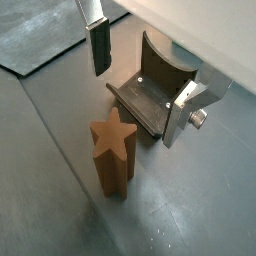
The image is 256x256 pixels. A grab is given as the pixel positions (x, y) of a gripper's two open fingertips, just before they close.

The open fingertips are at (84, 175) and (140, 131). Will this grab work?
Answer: Yes

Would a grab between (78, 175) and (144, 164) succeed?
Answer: Yes

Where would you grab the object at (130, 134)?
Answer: [[86, 154], [144, 143]]

